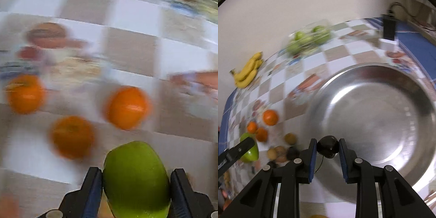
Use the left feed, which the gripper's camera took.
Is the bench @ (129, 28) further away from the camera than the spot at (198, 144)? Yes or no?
Yes.
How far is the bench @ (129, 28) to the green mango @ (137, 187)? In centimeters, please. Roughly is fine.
About 21 centimeters.
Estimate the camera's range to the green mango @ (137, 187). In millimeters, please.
About 106 millimeters.
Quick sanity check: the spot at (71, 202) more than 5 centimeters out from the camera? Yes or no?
Yes.
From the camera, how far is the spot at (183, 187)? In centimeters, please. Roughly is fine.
About 9 centimeters.
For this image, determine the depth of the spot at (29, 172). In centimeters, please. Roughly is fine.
About 19 centimeters.
